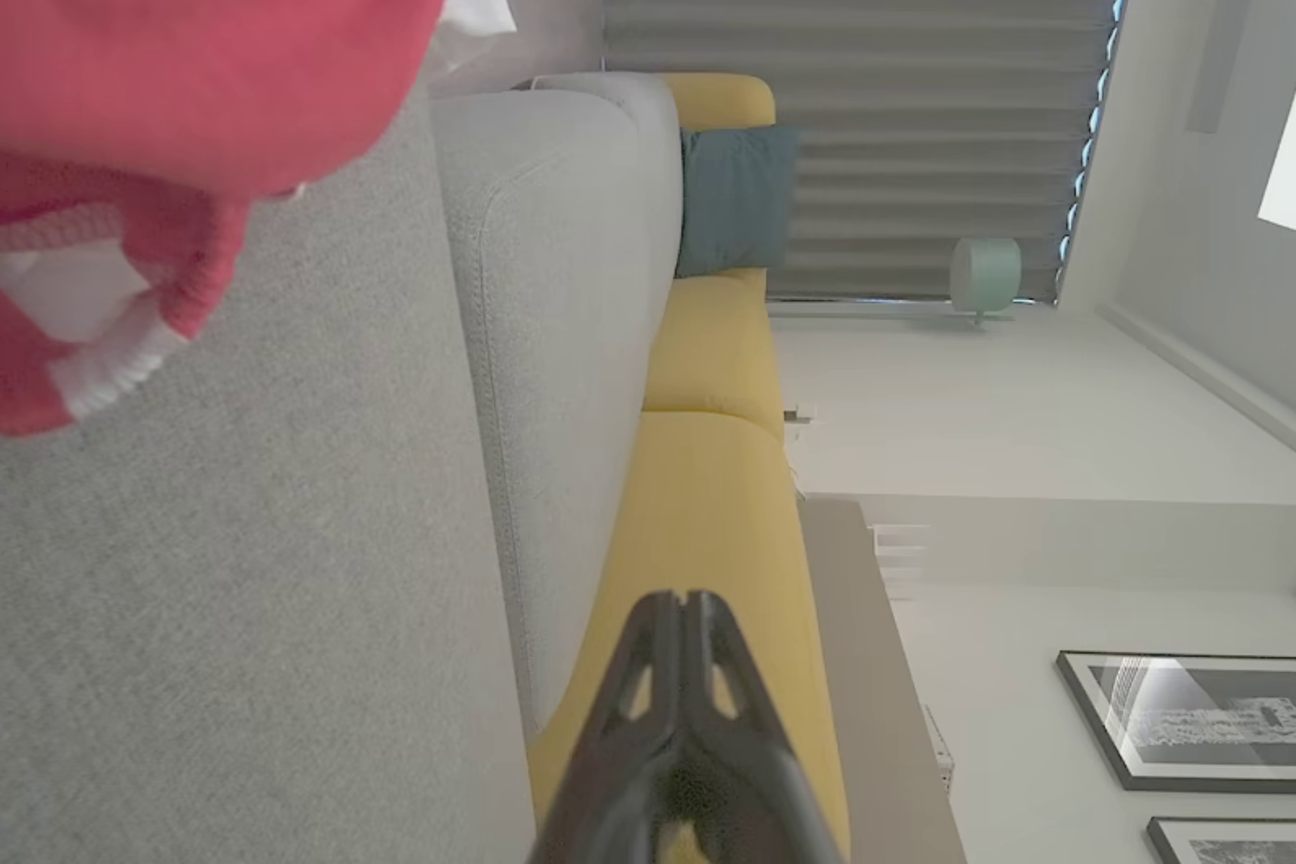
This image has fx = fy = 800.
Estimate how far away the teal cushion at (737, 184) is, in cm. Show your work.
Physical size ≈ 42.6 cm
Edge pixels: (734, 265), (740, 129)
Apparent size = √((740 - 734)² + (265 - 129)²) = 136 px
Distance from the camera = focal length · physical size / apparent size = 800 · 42.6 / 136 = 250.6 cm
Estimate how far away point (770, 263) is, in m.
2.834
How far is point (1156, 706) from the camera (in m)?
1.782
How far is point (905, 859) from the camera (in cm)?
115.6
